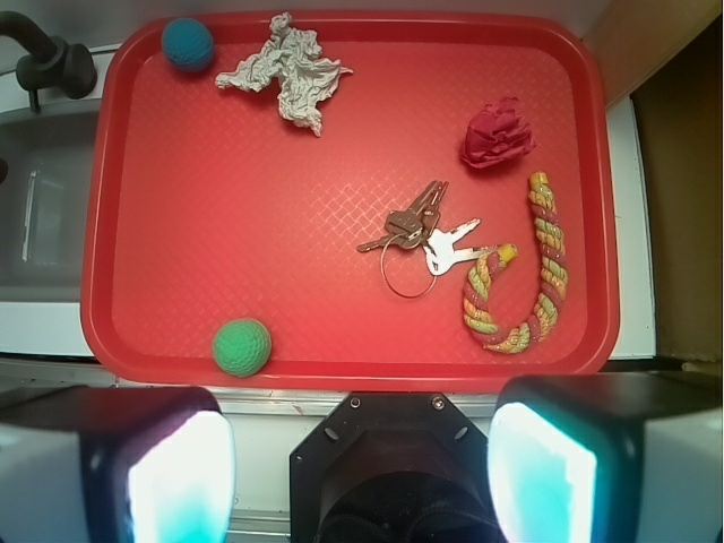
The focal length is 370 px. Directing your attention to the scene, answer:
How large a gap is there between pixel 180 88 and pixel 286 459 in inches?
12.44

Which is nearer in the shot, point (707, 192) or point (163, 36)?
point (707, 192)

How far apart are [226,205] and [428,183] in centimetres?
16.1

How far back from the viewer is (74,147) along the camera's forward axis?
31.0cm

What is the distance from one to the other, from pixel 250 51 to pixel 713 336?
41.7cm

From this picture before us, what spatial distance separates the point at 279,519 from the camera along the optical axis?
27.3cm

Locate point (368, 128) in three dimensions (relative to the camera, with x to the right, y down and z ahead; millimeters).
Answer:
(20, -120, 300)

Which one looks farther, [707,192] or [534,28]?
[534,28]

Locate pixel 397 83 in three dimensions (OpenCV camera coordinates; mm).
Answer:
(44, -160, 303)

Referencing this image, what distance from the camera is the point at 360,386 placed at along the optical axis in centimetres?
26.7

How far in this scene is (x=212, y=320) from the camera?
0.289 metres

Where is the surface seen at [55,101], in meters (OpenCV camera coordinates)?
(-0.263, -0.161, 0.315)

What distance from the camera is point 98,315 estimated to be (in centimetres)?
28.4

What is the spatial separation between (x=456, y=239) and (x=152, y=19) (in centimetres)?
32.3

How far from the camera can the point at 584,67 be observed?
0.936ft

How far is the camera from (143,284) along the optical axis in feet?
0.962

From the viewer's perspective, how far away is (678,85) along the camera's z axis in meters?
0.250

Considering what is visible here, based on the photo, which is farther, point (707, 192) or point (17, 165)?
point (17, 165)

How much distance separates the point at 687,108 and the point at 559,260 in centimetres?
15.0

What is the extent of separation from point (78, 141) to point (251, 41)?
0.175 m

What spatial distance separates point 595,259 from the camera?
27.6 cm
